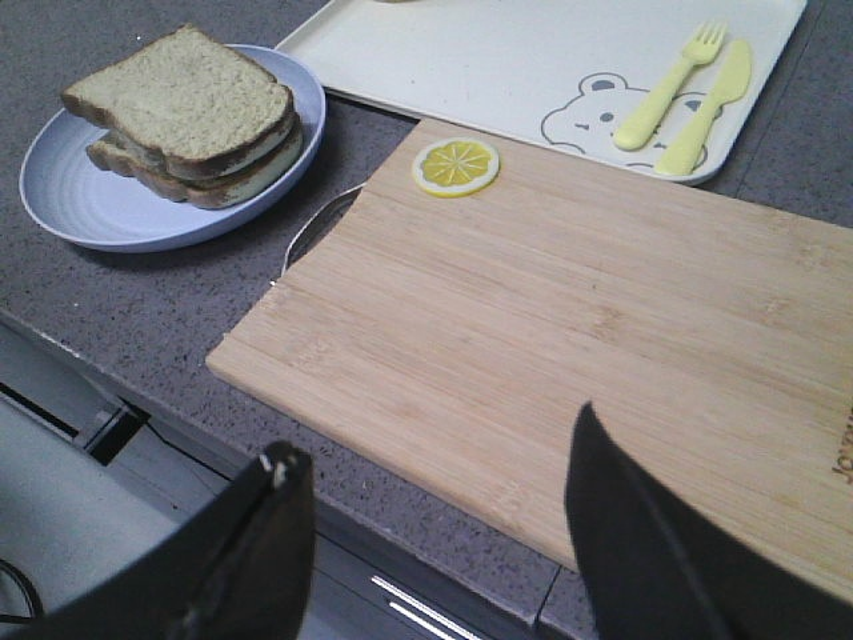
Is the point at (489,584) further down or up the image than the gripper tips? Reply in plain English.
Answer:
The point at (489,584) is further down in the image.
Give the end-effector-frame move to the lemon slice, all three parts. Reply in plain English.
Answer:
1.7 centimetres to the right, 0.4 centimetres up and 34.1 centimetres forward to get there.
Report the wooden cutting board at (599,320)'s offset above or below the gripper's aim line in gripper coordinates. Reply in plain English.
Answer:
The up/down offset of the wooden cutting board at (599,320) from the tool axis, in the gripper's own frame, is 6.0 centimetres down.
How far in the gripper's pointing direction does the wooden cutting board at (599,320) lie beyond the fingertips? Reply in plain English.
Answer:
22.7 centimetres more.
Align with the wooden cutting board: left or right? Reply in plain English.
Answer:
Right, that's it.
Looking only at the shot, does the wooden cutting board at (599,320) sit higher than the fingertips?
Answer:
Yes.
